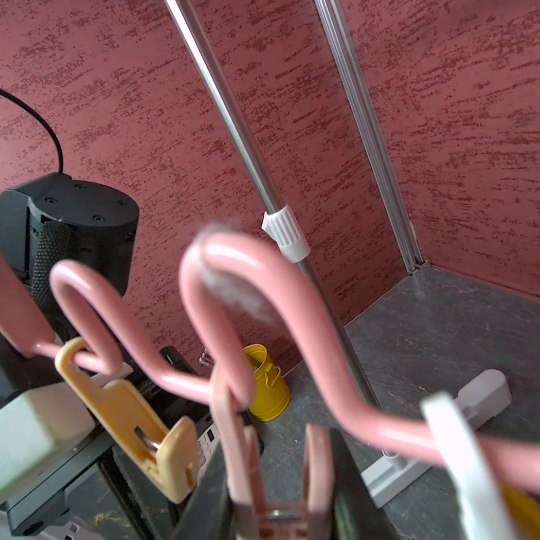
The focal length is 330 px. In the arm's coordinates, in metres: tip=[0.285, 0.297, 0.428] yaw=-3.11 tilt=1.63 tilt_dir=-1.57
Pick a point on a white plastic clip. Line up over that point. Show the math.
White plastic clip: pixel (281, 225)
Where the gripper would land: (286, 450)
Offset right in the image ≈ -0.008 m
Offset up in the image ≈ 0.230 m
Image right, in the arm's axes = (cos(yaw), sin(yaw)) = (cos(-3.11), sin(-3.11)) = (-1.000, -0.032)
Image up, in the arm's axes = (-sin(yaw), cos(yaw)) = (0.032, -1.000)
Move = offset right · image right + offset up · image up = -0.008 · (-1.000, -0.032) + 0.230 · (0.032, -1.000) = (0.015, -0.230) m
Target = tip + move = (0.285, 0.297) + (0.015, -0.230) = (0.300, 0.067) m
Distance to move = √(0.015² + (-0.230)²) = 0.230 m
Lined up before the move (within 0.02 m)? 0.230 ≥ 0.02, so no
